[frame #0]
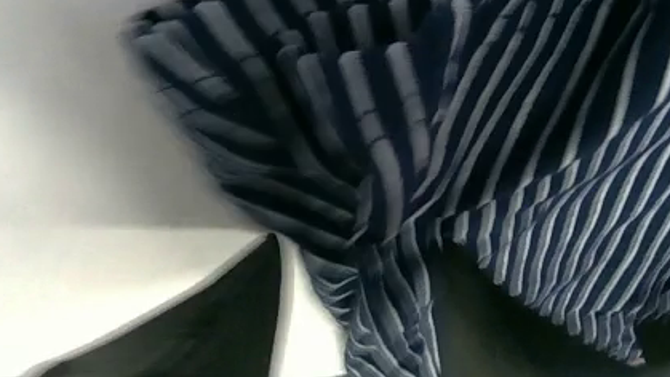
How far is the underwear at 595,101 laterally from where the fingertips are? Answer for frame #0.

right: 4.7 cm

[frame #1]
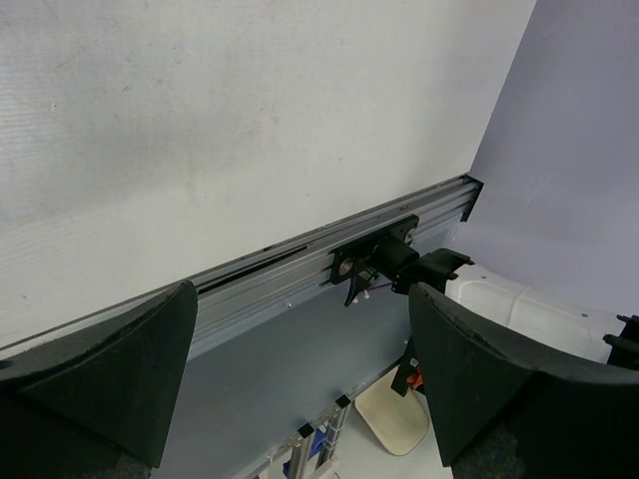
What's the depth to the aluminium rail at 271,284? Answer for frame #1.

51.2 cm

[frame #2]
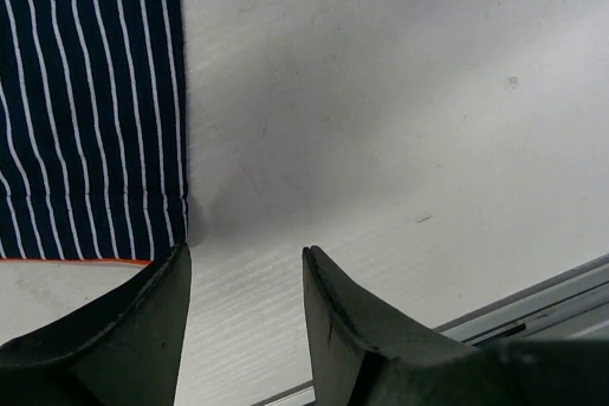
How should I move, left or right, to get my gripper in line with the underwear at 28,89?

left

